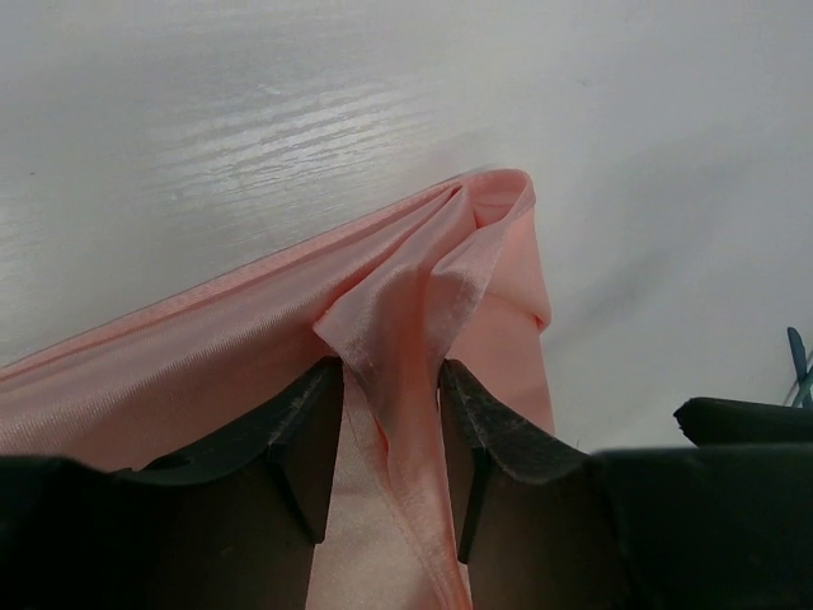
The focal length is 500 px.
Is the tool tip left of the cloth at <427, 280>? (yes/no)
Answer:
Yes.
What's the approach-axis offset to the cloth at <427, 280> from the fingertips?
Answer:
30 millimeters.
